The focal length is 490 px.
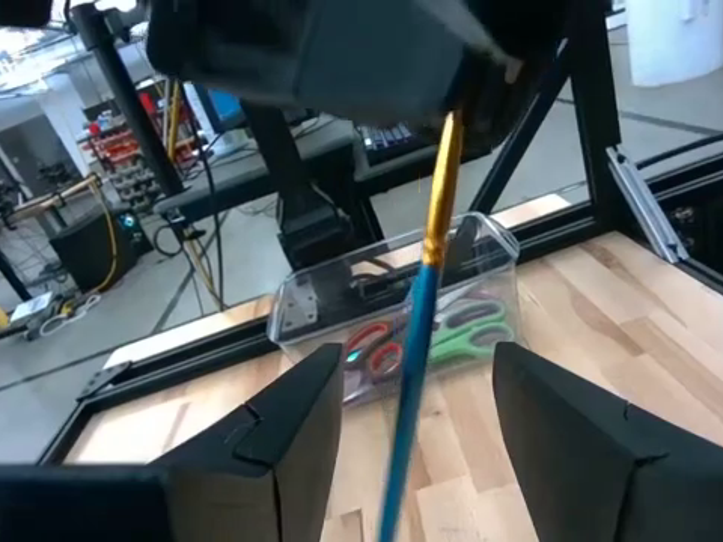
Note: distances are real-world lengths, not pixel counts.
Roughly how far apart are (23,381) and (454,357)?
364.8 cm

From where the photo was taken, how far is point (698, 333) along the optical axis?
0.408 meters

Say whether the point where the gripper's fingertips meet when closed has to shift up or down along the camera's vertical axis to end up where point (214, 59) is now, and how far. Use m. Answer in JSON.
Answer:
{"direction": "up", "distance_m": 0.069}

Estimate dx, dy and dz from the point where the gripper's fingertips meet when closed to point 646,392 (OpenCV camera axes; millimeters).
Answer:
(211, 75, 265)

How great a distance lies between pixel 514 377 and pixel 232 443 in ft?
0.178

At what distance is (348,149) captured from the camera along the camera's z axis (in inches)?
41.14

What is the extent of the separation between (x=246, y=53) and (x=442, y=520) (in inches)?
13.18

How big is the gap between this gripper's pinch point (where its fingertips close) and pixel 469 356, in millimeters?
369

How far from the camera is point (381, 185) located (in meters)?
1.041

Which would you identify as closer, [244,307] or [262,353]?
[262,353]

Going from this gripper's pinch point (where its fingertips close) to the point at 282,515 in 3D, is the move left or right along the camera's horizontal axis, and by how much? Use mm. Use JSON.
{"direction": "left", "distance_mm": 23}

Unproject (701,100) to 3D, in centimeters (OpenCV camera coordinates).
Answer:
(234.5, -118.0, 327.5)

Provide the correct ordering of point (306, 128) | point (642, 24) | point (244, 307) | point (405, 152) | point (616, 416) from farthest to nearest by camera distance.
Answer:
point (642, 24) → point (306, 128) → point (405, 152) → point (244, 307) → point (616, 416)

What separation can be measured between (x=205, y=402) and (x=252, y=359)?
82 mm

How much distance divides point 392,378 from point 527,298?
0.623 feet

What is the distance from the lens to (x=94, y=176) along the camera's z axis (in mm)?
4882

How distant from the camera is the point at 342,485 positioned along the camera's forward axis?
1.317 ft

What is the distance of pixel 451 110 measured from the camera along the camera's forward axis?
0.078 m

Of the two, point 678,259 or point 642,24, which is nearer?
point 678,259

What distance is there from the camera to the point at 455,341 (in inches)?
17.86

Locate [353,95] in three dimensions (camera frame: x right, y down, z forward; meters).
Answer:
(-0.001, -0.032, 0.088)

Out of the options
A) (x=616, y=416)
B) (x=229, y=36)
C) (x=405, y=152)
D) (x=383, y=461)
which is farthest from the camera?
(x=405, y=152)

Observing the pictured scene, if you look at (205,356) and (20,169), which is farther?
(20,169)

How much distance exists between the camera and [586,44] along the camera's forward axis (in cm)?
51.8

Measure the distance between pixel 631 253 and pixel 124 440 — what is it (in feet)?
2.070

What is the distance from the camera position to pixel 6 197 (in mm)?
4141

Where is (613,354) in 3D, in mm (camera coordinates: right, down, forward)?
(223, 74, 422)
